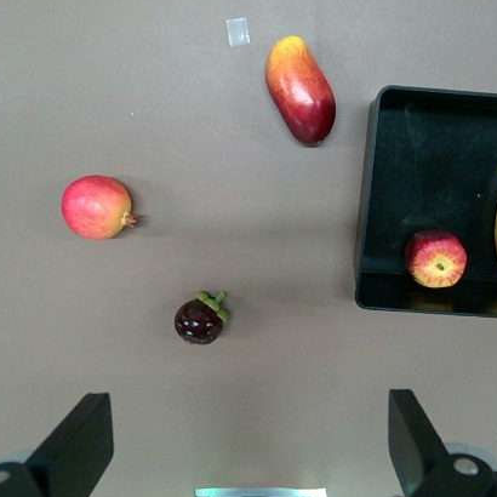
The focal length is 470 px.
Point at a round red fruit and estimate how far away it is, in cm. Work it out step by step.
Pixel: (97, 205)
Endpoints: (63, 218), (130, 196)
Size in the image = sqrt((130 - 63)**2 + (218 - 196)**2) = 71 px
Actual size ~ 7.9 cm
Distance = focal length * actual size / size in the image = 470 * 7.9 / 71 = 52.3 cm
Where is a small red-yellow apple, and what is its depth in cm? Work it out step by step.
Pixel: (435, 257)
Endpoints: (404, 259), (467, 259)
Size in the image = 467 - 404 = 63 px
Actual size ~ 7.2 cm
Distance = focal length * actual size / size in the image = 470 * 7.2 / 63 = 53.7 cm
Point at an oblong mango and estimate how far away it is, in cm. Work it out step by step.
Pixel: (302, 90)
Endpoints: (275, 45), (326, 136)
Size in the image = sqrt((326 - 275)**2 + (136 - 45)**2) = 104 px
Actual size ~ 11.6 cm
Distance = focal length * actual size / size in the image = 470 * 11.6 / 104 = 52.4 cm
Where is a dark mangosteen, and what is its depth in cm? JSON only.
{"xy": [198, 319], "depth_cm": 58.6}
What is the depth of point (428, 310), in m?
0.52
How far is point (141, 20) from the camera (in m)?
0.55
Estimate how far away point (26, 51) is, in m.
0.56
